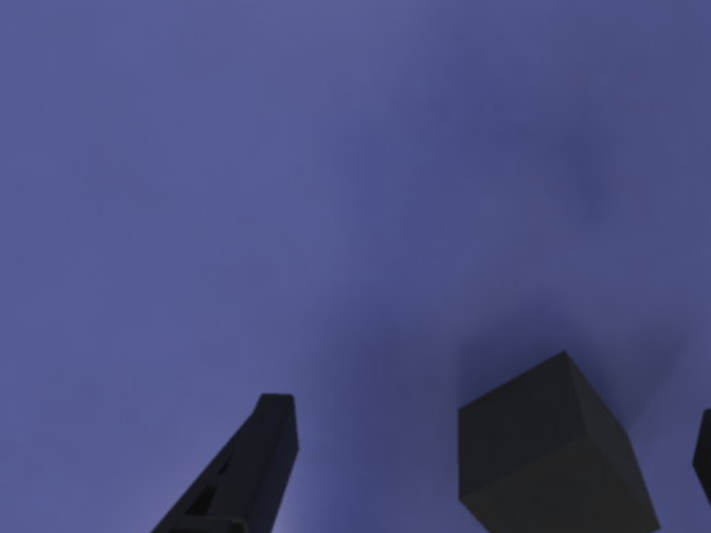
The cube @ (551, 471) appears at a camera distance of 188 millimeters.
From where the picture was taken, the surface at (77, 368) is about 248 millimeters away.
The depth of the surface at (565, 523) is 196 millimeters.
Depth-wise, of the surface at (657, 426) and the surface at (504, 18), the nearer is the surface at (504, 18).
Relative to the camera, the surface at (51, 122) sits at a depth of 208 millimeters.
